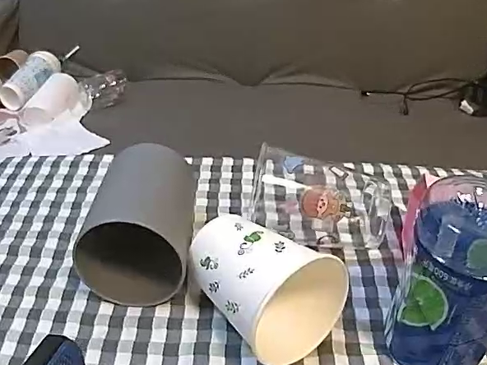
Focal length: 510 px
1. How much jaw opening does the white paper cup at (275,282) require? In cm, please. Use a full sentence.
The span of the white paper cup at (275,282) from edge to edge is 6 centimetres.
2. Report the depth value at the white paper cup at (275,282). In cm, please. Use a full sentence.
The white paper cup at (275,282) lies at roughly 26 centimetres from the camera.
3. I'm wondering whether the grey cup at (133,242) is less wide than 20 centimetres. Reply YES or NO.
YES
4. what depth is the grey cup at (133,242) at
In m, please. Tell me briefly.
The grey cup at (133,242) sits 0.35 metres from the camera.
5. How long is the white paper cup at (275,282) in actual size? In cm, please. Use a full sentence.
Lengthwise, the white paper cup at (275,282) comes in at around 10 centimetres.
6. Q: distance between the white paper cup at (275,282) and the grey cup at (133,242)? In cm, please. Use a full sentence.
The segment joining the white paper cup at (275,282) and the grey cup at (133,242) has a length of 14 centimetres.
